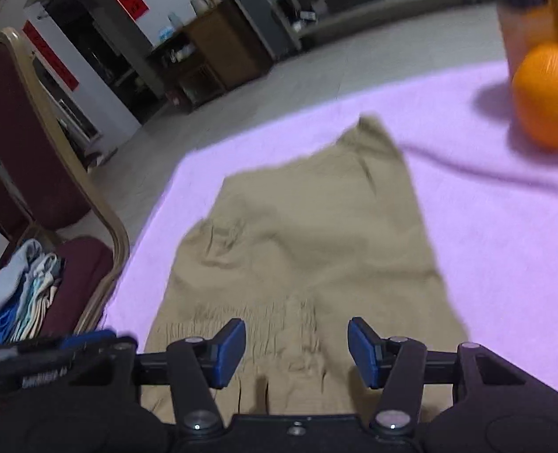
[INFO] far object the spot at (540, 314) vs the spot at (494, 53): The spot at (494, 53)
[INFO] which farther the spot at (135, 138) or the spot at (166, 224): The spot at (135, 138)
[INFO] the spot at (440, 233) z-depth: 0.240 m
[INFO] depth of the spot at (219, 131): 1.822 m
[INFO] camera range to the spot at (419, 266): 0.217 m
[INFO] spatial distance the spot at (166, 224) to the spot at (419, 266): 0.395 m
